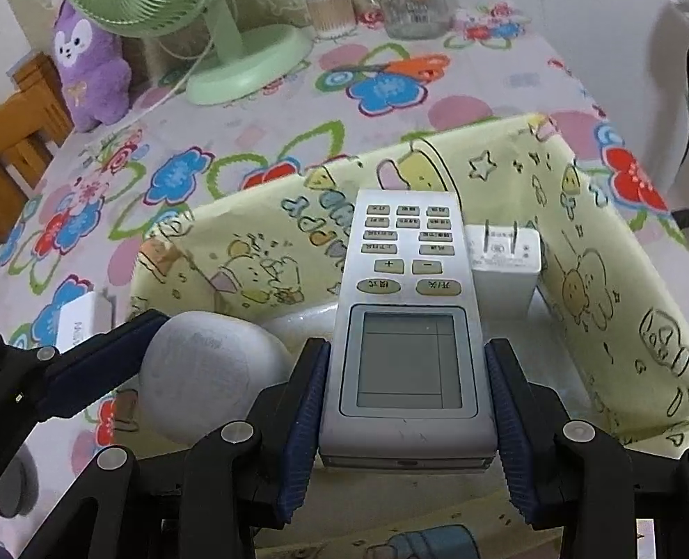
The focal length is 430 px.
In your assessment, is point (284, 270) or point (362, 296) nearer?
point (362, 296)

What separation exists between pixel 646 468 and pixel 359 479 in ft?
0.493

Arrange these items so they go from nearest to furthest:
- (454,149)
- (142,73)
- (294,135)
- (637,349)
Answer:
(637,349) → (454,149) → (294,135) → (142,73)

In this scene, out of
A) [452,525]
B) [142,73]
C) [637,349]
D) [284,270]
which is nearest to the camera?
[452,525]

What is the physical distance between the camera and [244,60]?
0.460 metres

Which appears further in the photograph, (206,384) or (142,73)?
(142,73)

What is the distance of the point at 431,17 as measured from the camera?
393 millimetres

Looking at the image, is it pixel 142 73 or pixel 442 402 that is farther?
pixel 142 73

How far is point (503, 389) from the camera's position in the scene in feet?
0.309

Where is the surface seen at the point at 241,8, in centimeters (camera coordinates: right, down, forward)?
(-16.3, -38.0, 51.4)

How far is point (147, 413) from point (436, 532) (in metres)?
0.092

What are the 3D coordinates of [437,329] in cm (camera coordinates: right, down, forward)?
(2.6, 1.4, 12.0)

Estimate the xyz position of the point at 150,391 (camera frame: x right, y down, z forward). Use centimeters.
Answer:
(-6.3, 3.6, 12.5)

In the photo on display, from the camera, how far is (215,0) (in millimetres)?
398

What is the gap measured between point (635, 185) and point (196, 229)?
27.7 cm

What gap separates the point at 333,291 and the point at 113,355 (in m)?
0.133

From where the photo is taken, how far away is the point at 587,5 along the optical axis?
0.472 meters

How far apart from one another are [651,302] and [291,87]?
41.3 centimetres

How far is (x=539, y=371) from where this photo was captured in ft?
0.631

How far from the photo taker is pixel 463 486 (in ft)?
0.577

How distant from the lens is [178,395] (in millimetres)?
123

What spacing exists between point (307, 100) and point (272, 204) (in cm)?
25.7

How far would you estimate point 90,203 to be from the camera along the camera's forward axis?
0.422m
